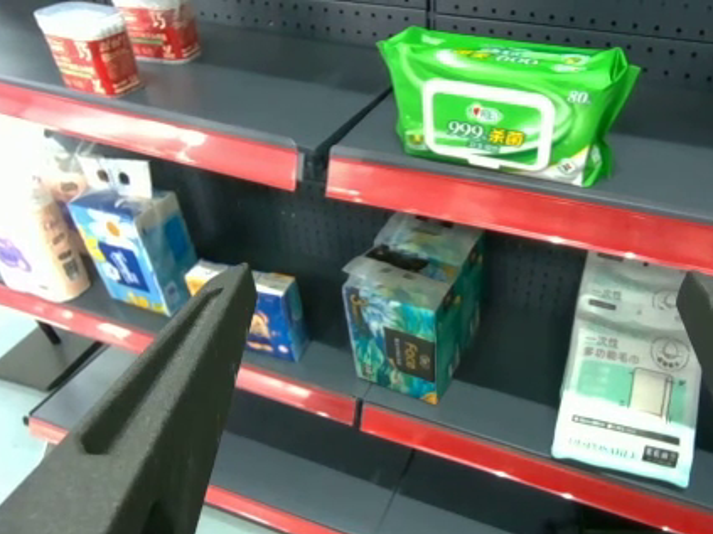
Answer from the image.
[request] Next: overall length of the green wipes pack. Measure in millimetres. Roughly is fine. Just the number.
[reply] 189
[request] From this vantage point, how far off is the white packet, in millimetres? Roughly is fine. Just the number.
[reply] 734
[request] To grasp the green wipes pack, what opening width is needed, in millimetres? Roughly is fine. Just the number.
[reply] 109
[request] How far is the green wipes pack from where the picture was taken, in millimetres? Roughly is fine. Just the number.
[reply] 450
